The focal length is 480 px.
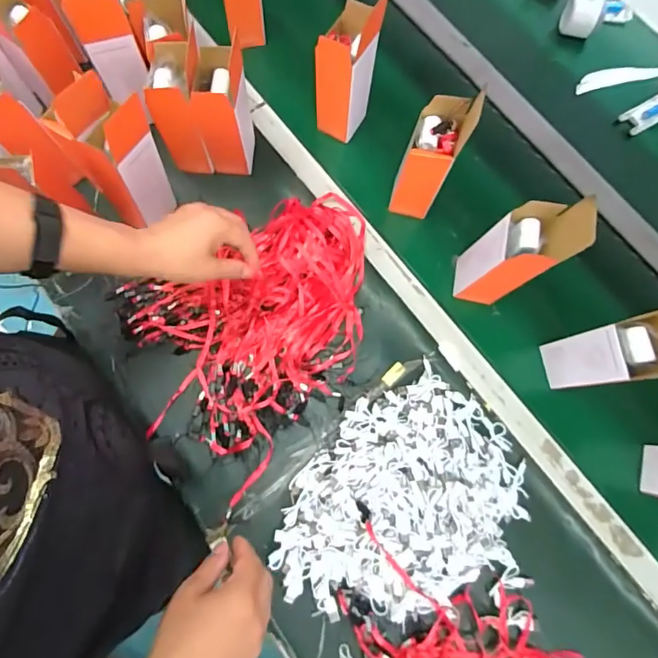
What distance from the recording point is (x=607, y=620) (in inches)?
25.44

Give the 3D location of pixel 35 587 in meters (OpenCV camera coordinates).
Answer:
(-0.181, 0.159, 0.304)

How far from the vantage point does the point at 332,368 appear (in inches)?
27.07

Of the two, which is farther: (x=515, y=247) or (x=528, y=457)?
(x=528, y=457)

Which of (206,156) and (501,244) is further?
(206,156)

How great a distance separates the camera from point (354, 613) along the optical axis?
0.620 m

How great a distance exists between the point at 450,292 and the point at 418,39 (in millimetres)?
436

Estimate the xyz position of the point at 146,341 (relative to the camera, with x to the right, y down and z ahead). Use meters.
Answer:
(-0.258, 0.017, 0.678)

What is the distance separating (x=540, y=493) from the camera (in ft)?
2.197

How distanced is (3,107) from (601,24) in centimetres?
92.2

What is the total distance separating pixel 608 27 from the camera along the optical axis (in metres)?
0.813

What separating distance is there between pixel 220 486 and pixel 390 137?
584mm

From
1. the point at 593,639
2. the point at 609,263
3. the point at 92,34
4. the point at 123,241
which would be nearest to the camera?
the point at 123,241

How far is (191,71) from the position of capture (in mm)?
560

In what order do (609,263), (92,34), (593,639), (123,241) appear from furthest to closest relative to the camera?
(609,263) → (593,639) → (92,34) → (123,241)

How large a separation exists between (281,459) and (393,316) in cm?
25.4

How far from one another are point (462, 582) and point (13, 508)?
0.529 m

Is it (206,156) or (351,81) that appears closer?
(351,81)

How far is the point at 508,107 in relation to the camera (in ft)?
2.555

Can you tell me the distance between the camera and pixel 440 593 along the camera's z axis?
623 mm

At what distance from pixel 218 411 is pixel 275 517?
6.10 inches

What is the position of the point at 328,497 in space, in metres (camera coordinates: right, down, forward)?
(-0.002, 0.215, 0.637)

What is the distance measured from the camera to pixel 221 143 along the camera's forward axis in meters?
0.656
